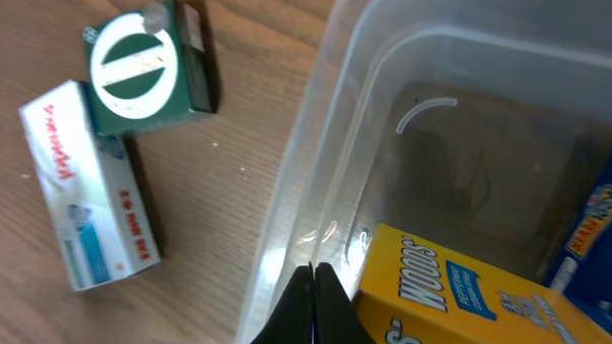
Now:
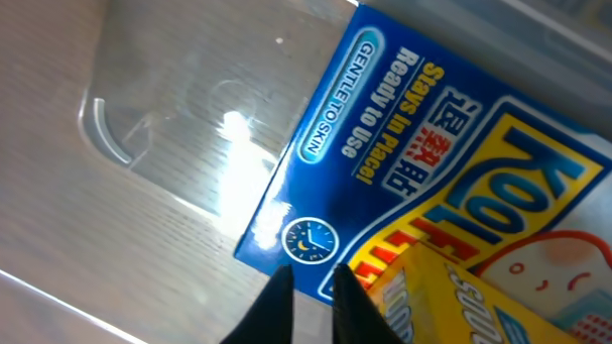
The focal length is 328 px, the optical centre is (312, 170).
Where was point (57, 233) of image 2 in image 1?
out of view
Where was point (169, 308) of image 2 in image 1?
out of view
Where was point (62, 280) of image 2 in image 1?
out of view
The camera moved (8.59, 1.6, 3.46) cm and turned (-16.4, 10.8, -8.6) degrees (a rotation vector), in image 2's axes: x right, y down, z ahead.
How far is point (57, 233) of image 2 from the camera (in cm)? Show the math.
Same point in image 1: out of view, so can't triangulate
Depth by eye ≈ 17.1 cm
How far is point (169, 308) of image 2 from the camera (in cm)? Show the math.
Same point in image 1: out of view, so can't triangulate
Depth by eye ≈ 17.9 cm
